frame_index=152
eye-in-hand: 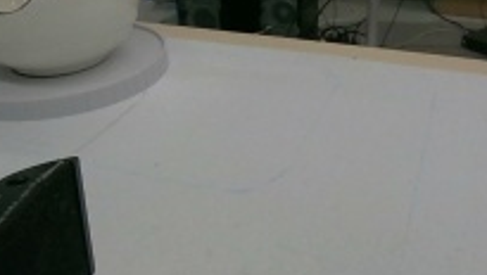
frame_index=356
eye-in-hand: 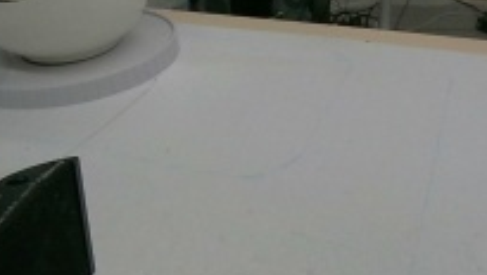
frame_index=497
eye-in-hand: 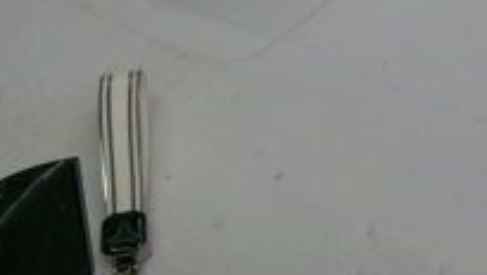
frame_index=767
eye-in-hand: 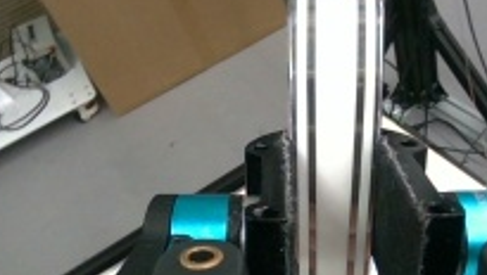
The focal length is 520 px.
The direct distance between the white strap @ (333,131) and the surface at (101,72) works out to 70.6 inches.
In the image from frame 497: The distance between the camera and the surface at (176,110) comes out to 9.4 inches.
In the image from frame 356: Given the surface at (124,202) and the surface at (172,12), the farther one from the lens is the surface at (172,12).
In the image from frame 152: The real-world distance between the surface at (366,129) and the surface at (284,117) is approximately 2.2 inches.
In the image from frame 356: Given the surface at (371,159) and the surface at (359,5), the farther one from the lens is the surface at (359,5).
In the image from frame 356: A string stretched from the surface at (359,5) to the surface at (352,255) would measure 91.0 inches.
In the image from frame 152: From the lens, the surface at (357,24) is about 91.2 inches away.
